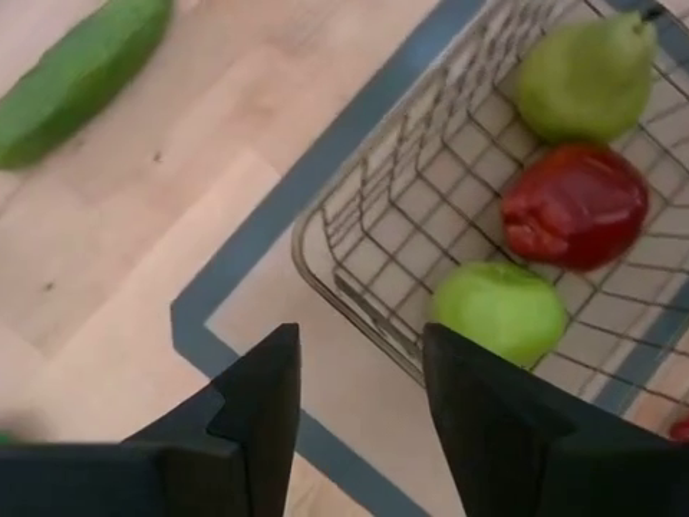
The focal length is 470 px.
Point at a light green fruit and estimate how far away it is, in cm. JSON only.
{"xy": [497, 303], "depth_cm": 26.1}
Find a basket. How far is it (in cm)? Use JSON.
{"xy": [663, 351], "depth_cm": 33.7}
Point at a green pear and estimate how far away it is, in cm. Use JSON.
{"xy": [587, 65], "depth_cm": 26.5}
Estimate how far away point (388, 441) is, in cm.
31.8
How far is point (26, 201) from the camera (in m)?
0.305
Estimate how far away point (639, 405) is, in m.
0.334
